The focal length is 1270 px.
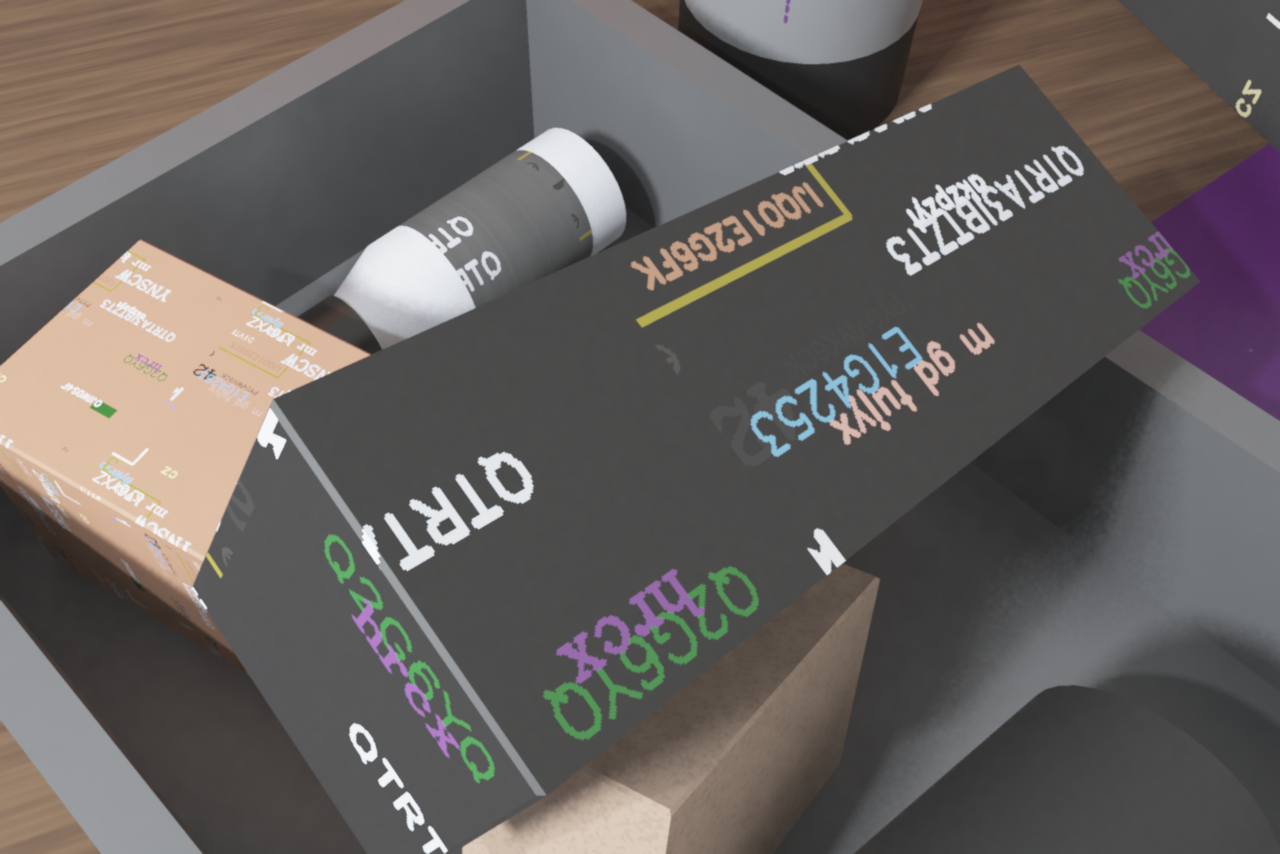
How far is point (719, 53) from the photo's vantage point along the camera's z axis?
45.2 centimetres

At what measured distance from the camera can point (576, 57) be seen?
416 millimetres

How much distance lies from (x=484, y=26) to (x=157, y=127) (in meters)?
0.144

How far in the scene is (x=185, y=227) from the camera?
1.215ft

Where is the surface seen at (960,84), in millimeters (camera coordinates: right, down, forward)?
(125, -133, 496)

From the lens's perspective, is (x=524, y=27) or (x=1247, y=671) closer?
(x=1247, y=671)

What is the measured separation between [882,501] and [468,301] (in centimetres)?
19.8

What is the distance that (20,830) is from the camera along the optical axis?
1.062 ft

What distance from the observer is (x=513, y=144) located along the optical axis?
1.510 feet

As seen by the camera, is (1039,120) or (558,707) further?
(1039,120)

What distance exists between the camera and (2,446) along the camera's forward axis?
302mm

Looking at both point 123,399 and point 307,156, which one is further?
point 307,156

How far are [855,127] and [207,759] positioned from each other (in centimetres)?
30.9

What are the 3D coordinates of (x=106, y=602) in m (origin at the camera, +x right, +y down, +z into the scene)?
(-0.149, 0.049, 0.357)

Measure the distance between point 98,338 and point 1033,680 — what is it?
26.2 centimetres

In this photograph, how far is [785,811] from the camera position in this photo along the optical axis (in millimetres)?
293

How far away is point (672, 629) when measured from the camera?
0.608 ft
